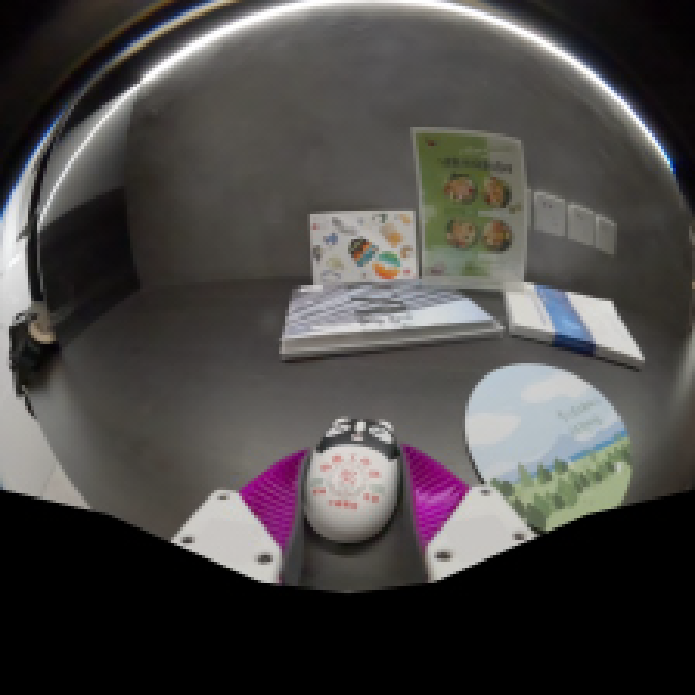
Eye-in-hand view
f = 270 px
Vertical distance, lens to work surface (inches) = 7.2
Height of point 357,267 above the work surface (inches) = 1.6
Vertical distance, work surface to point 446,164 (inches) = 10.0
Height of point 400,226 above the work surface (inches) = 4.8
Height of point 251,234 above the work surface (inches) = 4.7
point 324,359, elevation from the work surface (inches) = 0.0
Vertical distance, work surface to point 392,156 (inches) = 10.9
